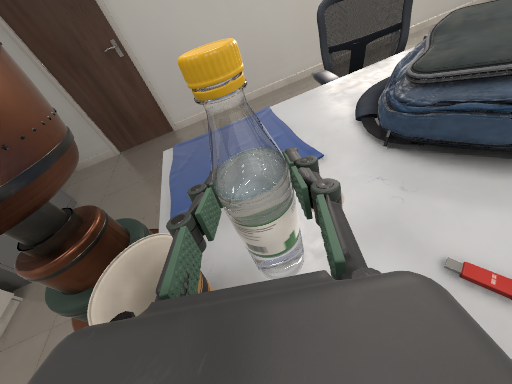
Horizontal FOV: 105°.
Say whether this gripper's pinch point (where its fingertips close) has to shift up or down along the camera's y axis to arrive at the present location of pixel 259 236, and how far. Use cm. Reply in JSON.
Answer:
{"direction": "down", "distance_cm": 4.5}

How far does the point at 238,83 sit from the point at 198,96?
2.1 cm

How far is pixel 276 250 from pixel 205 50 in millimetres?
146

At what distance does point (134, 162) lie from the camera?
2.408 metres

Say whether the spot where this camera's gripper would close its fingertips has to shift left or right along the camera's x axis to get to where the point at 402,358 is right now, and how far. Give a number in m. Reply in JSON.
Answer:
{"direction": "right", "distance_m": 0.023}

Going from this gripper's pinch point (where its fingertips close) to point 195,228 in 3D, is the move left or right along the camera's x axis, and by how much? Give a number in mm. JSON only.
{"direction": "left", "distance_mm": 36}

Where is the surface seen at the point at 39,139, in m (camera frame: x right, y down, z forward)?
(-0.379, -0.092, 0.348)

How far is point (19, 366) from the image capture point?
1.034 metres

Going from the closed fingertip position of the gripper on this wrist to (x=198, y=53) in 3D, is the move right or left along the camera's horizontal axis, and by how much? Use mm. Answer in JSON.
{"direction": "left", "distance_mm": 24}

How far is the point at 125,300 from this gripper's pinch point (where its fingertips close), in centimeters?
17.9

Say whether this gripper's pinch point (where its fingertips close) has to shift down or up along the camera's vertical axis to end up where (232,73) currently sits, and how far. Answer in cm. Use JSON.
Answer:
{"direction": "up", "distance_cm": 4.6}

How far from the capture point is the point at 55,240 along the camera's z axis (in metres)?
0.457

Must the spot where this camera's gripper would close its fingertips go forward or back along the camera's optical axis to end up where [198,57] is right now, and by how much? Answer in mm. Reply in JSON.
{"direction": "back", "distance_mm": 83}

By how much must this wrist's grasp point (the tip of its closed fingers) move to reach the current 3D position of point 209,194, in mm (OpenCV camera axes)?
(-33, 12, -25)

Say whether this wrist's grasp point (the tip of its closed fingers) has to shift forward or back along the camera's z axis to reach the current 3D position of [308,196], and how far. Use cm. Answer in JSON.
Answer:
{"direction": "back", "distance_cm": 5.3}

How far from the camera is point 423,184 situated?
294mm

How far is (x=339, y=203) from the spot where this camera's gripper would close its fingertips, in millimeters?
79

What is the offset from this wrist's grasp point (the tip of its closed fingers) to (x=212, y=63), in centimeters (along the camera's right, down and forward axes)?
(-1.8, -4.7, -8.1)

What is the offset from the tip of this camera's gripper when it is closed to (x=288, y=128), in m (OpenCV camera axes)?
(0.083, -0.149, 0.330)
